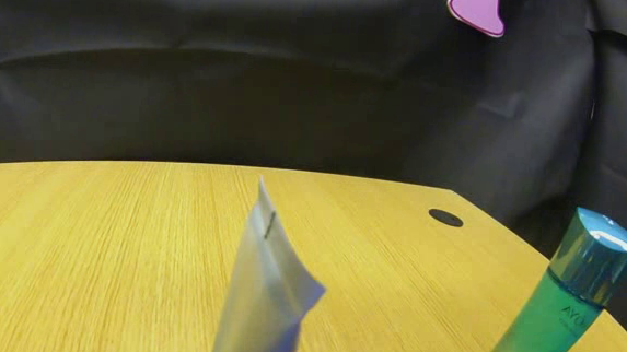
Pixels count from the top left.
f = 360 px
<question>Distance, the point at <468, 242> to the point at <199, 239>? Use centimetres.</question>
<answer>32.3 centimetres</answer>
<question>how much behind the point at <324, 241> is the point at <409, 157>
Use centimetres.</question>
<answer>25.5 centimetres</answer>
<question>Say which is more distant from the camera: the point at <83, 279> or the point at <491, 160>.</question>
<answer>The point at <491, 160></answer>
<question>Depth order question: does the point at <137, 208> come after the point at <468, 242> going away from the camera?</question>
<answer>No</answer>
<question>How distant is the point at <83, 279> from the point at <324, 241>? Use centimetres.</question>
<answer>21.3 centimetres</answer>
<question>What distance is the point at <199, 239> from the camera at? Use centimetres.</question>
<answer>27.5 centimetres</answer>
